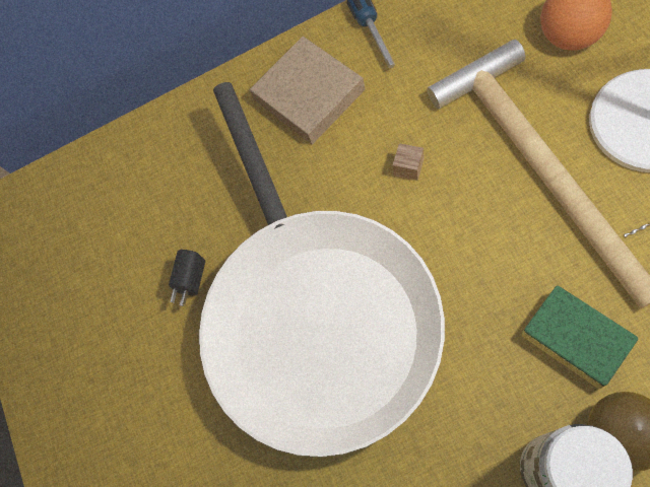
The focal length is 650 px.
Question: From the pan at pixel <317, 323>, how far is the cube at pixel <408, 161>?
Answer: 19.6 centimetres

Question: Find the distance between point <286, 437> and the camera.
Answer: 61.4 centimetres

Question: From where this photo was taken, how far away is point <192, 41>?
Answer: 100.2 centimetres

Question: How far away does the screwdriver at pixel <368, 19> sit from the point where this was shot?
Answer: 77.0 centimetres

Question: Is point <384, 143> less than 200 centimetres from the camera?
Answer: yes

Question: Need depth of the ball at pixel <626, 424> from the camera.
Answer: 53.7 centimetres

